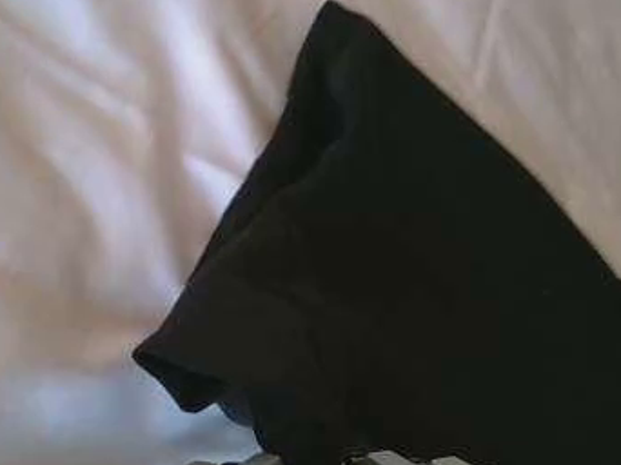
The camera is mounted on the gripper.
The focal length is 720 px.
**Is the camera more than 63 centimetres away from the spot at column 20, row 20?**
no

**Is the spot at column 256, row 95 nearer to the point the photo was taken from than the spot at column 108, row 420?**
no

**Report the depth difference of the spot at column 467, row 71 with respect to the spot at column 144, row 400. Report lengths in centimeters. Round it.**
26

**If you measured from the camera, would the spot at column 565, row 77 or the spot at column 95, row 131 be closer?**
spot at column 95, row 131

